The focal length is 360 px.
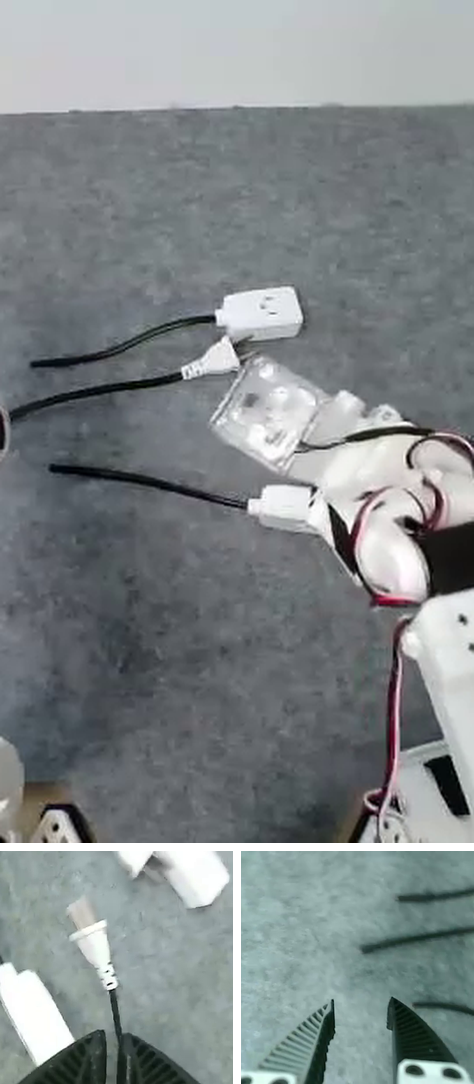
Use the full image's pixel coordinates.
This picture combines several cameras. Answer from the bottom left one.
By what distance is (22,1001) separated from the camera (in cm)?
17.7

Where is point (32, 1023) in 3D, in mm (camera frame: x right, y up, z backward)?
(-41, -27, -176)

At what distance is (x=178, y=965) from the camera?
25.1 cm

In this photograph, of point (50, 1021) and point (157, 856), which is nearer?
point (50, 1021)

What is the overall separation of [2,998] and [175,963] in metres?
0.12

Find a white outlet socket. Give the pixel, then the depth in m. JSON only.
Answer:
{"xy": [195, 865], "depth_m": 0.235}

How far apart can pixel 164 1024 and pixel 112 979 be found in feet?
0.17

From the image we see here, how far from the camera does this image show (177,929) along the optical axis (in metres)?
0.26

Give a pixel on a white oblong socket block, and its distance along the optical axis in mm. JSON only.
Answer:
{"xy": [35, 1013], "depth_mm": 177}

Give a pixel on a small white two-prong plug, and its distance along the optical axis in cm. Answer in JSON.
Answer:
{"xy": [89, 937], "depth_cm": 20.8}

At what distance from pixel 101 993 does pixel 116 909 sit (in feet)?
0.19

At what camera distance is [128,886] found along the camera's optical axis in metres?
0.24

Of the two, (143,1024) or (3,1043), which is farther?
(143,1024)

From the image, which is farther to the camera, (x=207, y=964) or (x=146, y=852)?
(x=207, y=964)

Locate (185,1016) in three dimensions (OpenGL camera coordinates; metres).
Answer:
(0.048, -0.034, -0.248)

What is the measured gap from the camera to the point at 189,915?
0.856ft

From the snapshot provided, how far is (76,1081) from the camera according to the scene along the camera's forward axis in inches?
4.11

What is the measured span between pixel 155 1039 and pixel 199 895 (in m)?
0.10

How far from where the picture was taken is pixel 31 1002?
0.18m

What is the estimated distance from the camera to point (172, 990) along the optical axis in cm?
24.6
